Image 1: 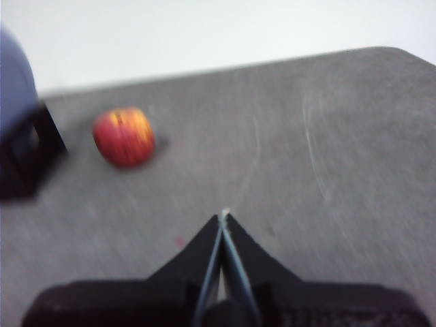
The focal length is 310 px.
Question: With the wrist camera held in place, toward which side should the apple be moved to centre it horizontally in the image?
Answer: Right

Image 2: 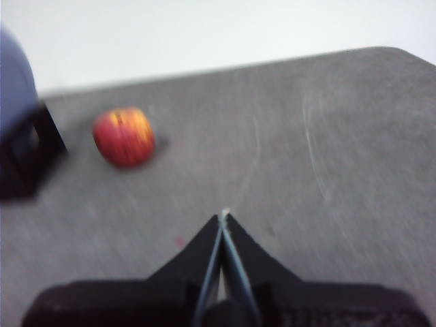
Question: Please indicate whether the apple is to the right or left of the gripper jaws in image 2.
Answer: Left

